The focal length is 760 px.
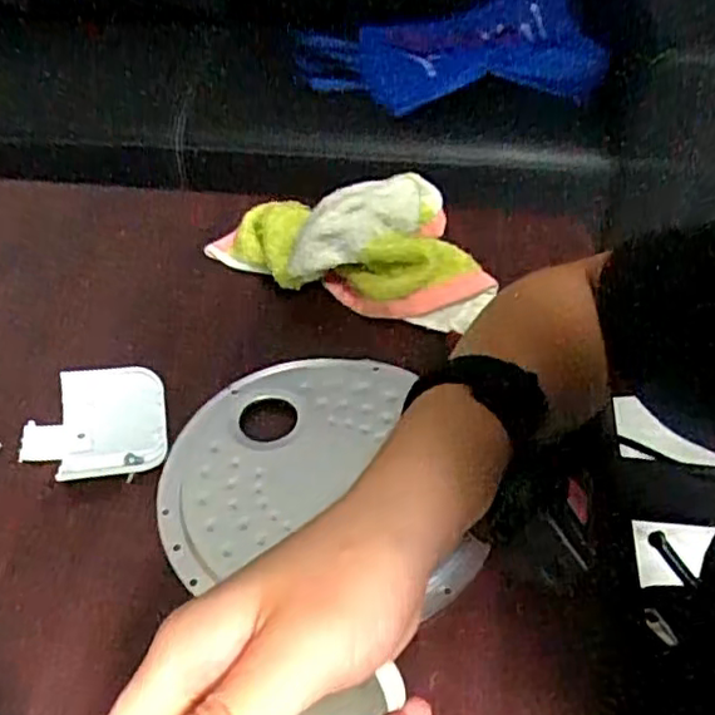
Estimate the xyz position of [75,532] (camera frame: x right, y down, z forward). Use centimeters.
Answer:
(-15.0, 9.3, 40.3)

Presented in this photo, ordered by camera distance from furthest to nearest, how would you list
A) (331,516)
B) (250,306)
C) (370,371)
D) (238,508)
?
1. (250,306)
2. (370,371)
3. (238,508)
4. (331,516)

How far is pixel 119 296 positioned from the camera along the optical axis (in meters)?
0.619

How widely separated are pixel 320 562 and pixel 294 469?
0.210 m

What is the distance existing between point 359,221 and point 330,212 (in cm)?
2.0

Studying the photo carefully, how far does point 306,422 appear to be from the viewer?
1.461 ft

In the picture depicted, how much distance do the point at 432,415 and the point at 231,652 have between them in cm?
12.5

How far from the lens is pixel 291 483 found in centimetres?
41.8

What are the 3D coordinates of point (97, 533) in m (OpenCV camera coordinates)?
(-0.138, 0.094, 0.403)

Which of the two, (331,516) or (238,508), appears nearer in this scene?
(331,516)

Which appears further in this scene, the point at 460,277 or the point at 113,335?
the point at 113,335

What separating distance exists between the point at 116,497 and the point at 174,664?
22.3 centimetres

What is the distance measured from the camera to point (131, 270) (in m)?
0.604

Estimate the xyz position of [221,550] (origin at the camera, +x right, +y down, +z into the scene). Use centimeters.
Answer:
(-6.9, 9.8, 38.4)

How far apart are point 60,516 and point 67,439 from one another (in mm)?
55

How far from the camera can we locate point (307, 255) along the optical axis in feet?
1.650

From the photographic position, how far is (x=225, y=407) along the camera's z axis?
453mm

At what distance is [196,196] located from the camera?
63.5 centimetres

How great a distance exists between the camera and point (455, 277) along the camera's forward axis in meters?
0.506

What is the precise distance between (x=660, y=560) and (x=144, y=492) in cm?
37.6

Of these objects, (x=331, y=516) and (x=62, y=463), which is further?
(x=62, y=463)

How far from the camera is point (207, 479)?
0.413 metres

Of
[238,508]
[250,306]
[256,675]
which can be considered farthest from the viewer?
[250,306]
